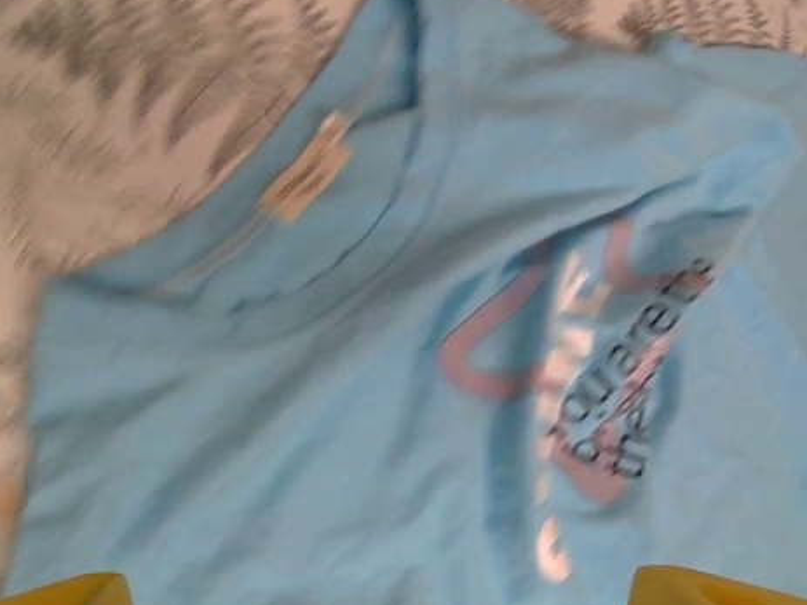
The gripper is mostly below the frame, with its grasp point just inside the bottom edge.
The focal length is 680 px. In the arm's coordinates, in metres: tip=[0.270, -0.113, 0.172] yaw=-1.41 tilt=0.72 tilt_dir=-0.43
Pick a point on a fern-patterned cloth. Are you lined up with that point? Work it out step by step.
Fern-patterned cloth: at (27, 98)
Where the gripper would land, going straight down: (180, 506)
Error right in the picture ≈ -0.055 m
Error up in the picture ≈ 0.140 m
Picture right, in the arm's axes = (cos(yaw), sin(yaw)) = (cos(-1.41), sin(-1.41)) = (0.160, -0.987)
Picture up, in the arm's axes = (-sin(yaw), cos(yaw)) = (0.987, 0.160)
Move = error right × picture right + error up × picture up = -0.055 × (0.160, -0.987) + 0.140 × (0.987, 0.160) = (0.129, 0.077) m
New position = tip + move = (0.270, -0.113) + (0.129, 0.077) = (0.399, -0.036) m
Length of the move = √(0.129² + 0.077²) = 0.150 m
Lined up (within 0.02 m)? 0.150 ≥ 0.02, so no
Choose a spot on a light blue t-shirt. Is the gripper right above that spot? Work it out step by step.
Light blue t-shirt: at (380, 455)
Where the gripper would land, going straight down: (180, 506)
Error right in the picture ≈ 0.077 m
Error up in the picture ≈ 0.016 m
Picture right, in the arm's axes = (cos(yaw), sin(yaw)) = (cos(-1.41), sin(-1.41)) = (0.160, -0.987)
Picture up, in the arm's axes = (-sin(yaw), cos(yaw)) = (0.987, 0.160)
Move = error right × picture right + error up × picture up = 0.077 × (0.160, -0.987) + 0.016 × (0.987, 0.160) = (0.028, -0.073) m
New position = tip + move = (0.270, -0.113) + (0.028, -0.073) = (0.298, -0.186) m
Length of the move = √(0.028² + (-0.073)²) = 0.078 m
Lined up (within 0.02 m)? 0.078 ≥ 0.02, so no
